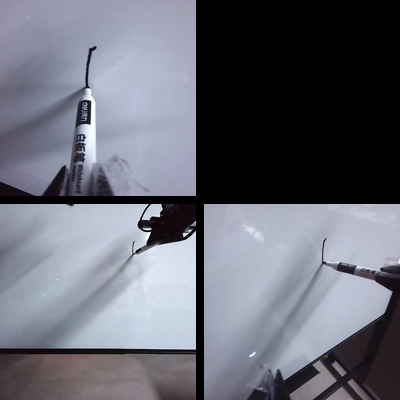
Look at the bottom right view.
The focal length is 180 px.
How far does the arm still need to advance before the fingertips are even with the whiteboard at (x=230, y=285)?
16.1 cm

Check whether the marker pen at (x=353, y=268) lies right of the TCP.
yep

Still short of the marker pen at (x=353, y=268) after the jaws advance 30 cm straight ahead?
nope

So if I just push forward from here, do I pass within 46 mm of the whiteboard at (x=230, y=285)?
nope

